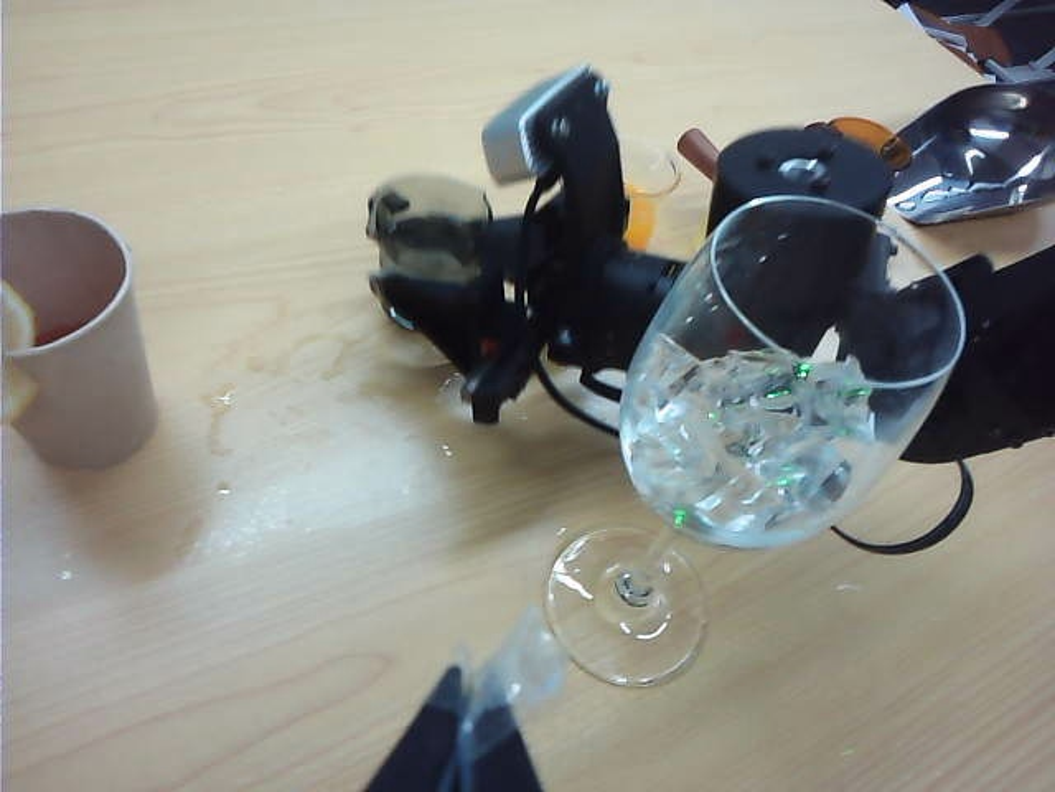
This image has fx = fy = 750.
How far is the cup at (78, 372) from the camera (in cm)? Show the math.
Physical span ≈ 10.7 cm
Edge pixels: (61, 209), (89, 465)
Span in the image = sqrt((89 - 61)^2 + (465 - 209)^2) = 258 px
Depth = focal length * physical span / span in the image = 750 * 10.7 / 258 = 31.1 cm
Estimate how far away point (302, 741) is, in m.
0.282
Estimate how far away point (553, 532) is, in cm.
35.3
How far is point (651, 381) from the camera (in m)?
0.215
